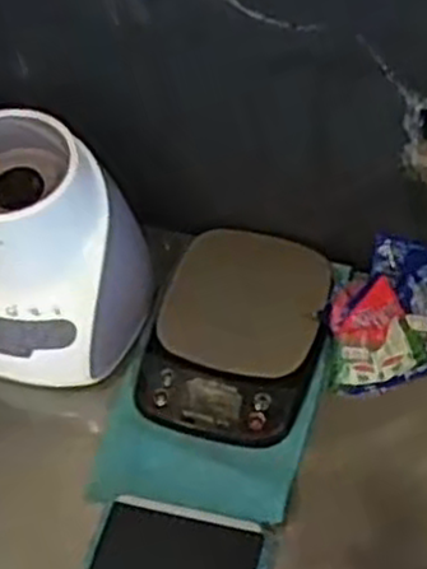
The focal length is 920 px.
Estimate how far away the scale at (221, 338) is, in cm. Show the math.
Edges: (268, 234), (204, 438)
Actual span ~ 19.5 cm
Apparent span = sqrt((268 - 204)**2 + (438 - 234)**2) = 214 px
Distance from the camera = focal length * actual span / apparent span = 920 * 19.5 / 214 = 83.8 cm
